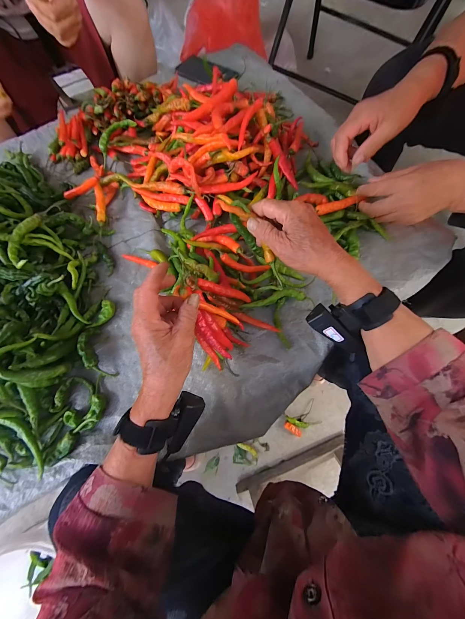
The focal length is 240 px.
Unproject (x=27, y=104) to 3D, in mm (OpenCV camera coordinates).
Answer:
(-636, -637, 741)

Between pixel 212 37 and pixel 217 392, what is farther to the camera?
pixel 212 37

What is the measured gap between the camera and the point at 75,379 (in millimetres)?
359

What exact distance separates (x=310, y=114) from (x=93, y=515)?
2.556ft

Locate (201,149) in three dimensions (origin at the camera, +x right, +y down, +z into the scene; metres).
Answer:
(-0.052, -0.272, 0.407)

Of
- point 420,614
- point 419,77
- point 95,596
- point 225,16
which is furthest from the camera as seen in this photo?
point 225,16

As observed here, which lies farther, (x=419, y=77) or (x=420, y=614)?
(x=419, y=77)

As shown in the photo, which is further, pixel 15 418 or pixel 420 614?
pixel 15 418

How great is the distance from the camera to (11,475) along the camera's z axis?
333mm

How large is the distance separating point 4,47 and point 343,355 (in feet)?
3.778

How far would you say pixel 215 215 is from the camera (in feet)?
1.424

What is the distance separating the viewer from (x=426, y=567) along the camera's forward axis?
0.192 meters

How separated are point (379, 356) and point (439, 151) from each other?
652mm

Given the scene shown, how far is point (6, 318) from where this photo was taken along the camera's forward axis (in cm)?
37.8

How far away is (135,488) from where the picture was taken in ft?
0.794

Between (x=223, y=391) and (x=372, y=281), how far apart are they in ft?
0.776

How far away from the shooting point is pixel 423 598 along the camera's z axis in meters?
0.178

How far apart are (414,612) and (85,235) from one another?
619 mm

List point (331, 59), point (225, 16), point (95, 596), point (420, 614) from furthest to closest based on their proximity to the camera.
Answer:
point (331, 59) > point (225, 16) > point (95, 596) > point (420, 614)

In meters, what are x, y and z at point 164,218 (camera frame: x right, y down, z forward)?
(-0.133, -0.178, 0.468)

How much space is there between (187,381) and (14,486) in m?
0.273

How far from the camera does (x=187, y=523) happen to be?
308mm

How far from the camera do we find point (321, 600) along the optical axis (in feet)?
0.644
